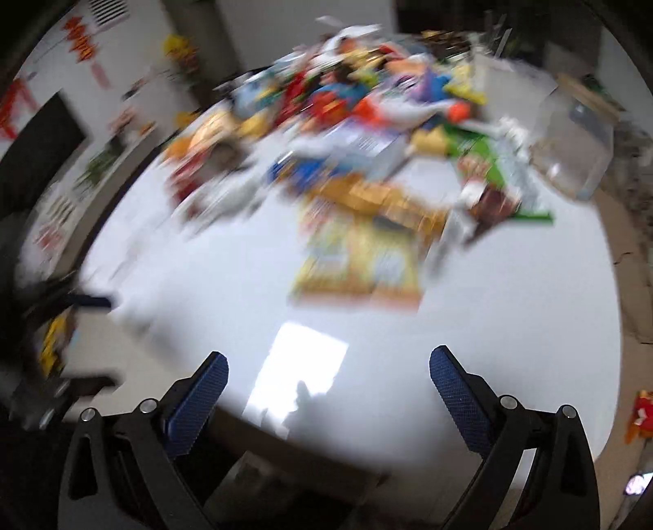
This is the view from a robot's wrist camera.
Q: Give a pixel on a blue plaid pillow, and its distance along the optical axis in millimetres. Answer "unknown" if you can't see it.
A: unknown
Q: I'd like the distance from the camera to the point at 383,382. Report lengths in millimetres.
A: 157
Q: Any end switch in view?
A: No
